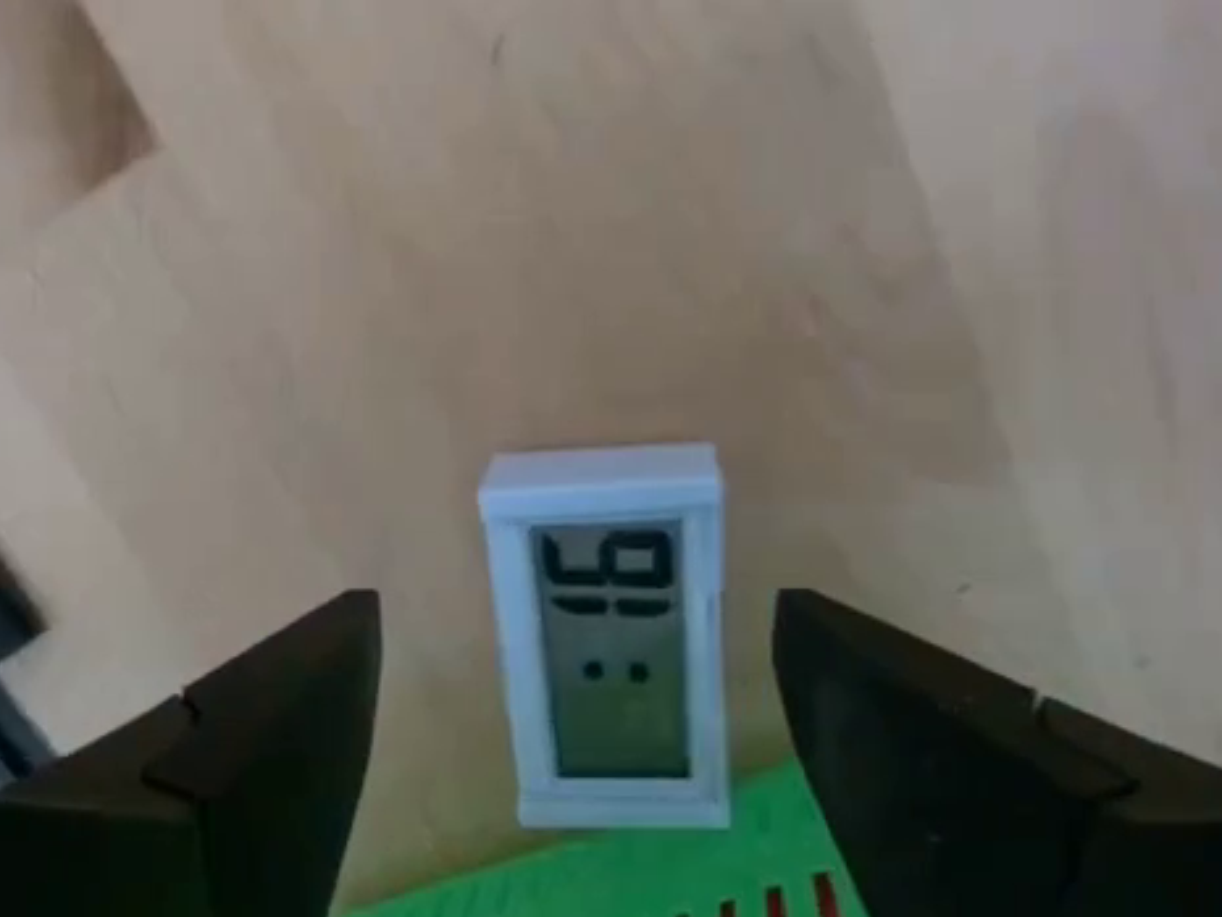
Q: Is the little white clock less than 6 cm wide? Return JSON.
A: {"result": true}
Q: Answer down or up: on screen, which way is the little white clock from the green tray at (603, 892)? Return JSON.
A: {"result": "up"}
